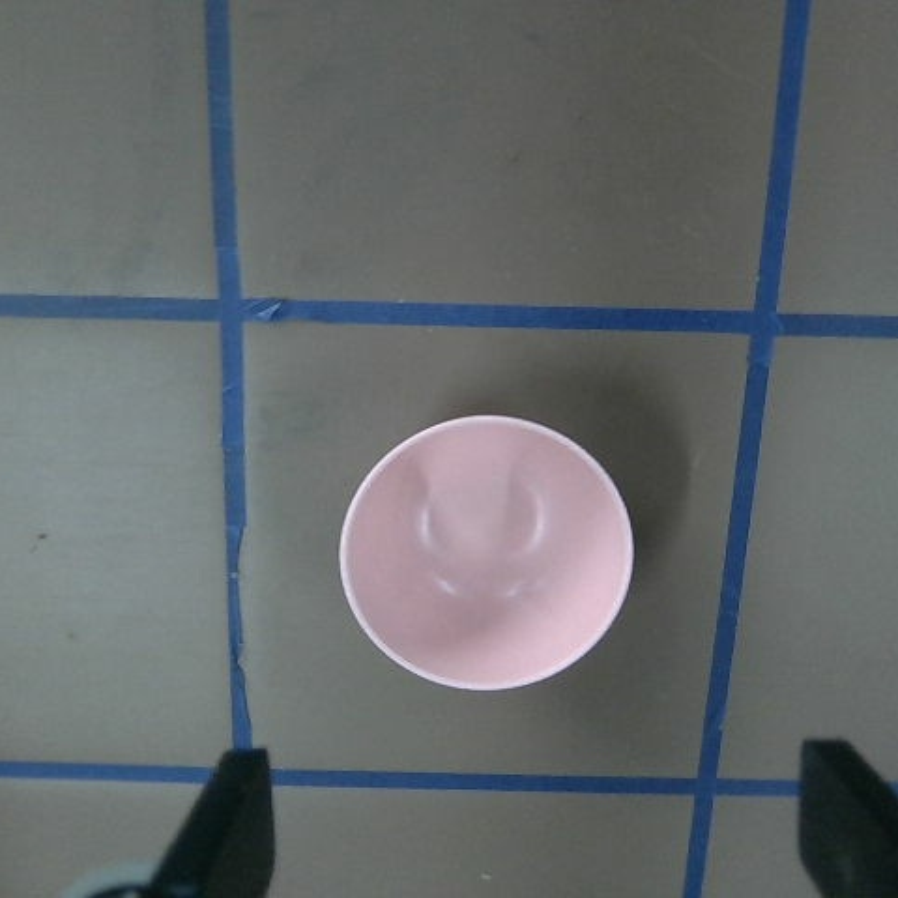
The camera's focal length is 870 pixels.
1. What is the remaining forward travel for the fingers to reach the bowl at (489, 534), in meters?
Approx. 0.25 m.
